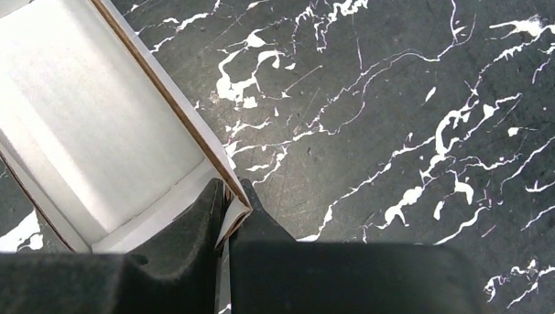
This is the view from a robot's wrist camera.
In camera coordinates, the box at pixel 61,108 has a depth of 19.3cm.
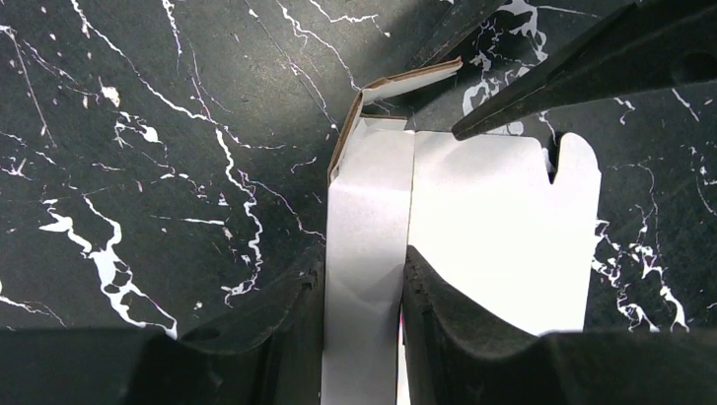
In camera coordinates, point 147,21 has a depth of 17.8cm.
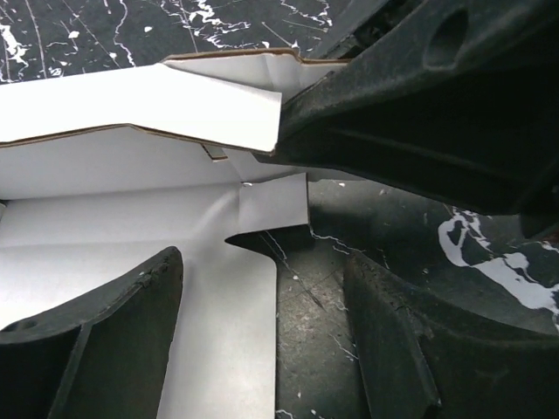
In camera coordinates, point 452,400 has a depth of 6.4cm.
